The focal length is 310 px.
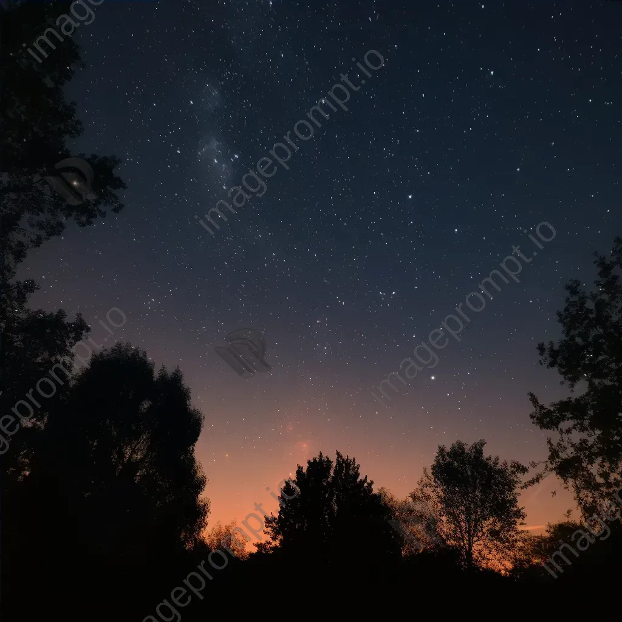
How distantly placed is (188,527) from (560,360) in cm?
2862

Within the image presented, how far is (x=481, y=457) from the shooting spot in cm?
3128

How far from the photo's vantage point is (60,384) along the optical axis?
15.2 m

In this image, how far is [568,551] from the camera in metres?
15.0

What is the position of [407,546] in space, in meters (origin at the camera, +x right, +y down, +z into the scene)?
(10.39, 25.40, 33.06)

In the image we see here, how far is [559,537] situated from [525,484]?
16.8ft

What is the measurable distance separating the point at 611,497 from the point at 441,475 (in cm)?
1739

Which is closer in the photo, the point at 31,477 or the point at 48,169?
the point at 48,169

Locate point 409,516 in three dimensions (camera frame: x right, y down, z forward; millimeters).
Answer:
(11437, 23971, 35719)

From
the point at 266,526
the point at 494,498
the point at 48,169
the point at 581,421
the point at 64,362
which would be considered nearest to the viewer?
the point at 48,169

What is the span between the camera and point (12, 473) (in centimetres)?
1482

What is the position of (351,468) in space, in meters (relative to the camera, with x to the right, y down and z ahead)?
(3.10, 12.11, 23.53)

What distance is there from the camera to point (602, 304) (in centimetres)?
1825

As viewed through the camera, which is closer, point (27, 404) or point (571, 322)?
point (27, 404)

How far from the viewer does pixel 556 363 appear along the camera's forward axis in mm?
20000

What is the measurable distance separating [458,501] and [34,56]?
42.6 meters

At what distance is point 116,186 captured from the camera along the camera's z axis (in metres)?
14.0

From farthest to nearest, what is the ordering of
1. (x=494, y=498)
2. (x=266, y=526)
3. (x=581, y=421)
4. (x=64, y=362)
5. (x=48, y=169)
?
(x=494, y=498)
(x=266, y=526)
(x=581, y=421)
(x=64, y=362)
(x=48, y=169)

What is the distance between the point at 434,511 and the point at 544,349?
21.8m

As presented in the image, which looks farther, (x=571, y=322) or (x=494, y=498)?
(x=494, y=498)

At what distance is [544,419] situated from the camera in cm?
1944

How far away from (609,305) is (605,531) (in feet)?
39.4

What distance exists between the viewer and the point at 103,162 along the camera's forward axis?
44.4ft
